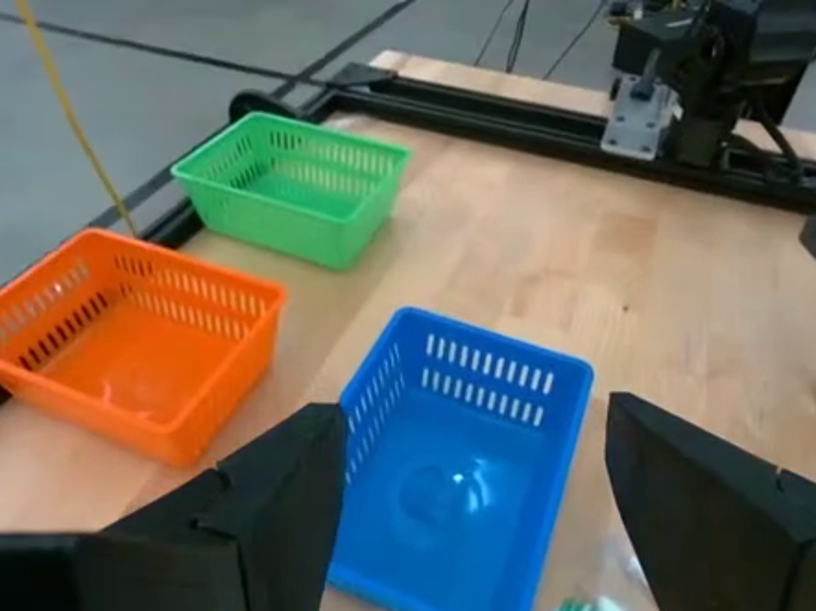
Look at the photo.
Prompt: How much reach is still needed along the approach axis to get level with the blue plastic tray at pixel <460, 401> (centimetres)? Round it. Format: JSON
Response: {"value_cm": 22}

